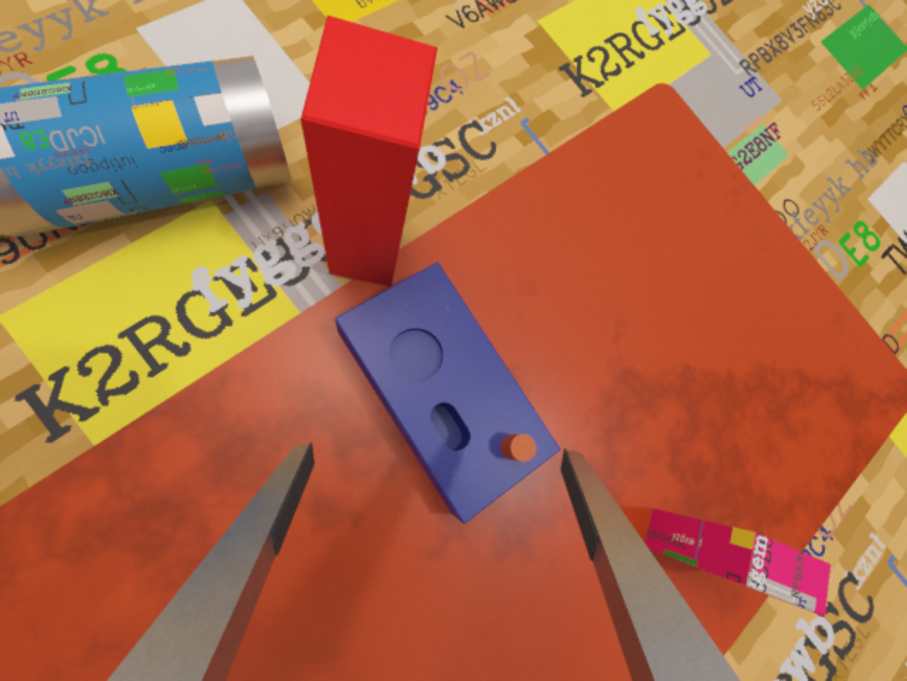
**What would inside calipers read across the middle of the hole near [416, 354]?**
About 22 mm.

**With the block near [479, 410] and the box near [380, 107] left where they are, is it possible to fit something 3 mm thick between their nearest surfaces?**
Yes.

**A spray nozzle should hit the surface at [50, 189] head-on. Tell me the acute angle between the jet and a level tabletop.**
About 30 degrees.

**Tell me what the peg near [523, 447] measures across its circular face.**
About 10 mm.

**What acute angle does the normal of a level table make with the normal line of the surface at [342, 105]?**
About 0 degrees.

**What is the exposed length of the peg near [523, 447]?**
About 13 mm.

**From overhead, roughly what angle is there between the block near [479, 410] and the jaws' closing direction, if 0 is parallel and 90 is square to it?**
About 55 degrees.

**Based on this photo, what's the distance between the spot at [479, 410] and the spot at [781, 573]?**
About 118 mm.

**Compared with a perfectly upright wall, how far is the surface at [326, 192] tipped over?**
About 0 degrees.

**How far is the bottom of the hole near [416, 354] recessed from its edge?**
About 4 mm.

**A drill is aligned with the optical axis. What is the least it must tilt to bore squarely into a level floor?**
About 17 degrees.

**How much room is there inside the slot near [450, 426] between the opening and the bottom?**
About 16 mm.

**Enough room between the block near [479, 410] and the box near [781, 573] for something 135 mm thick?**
No.

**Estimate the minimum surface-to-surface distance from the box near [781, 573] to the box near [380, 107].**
About 162 mm.

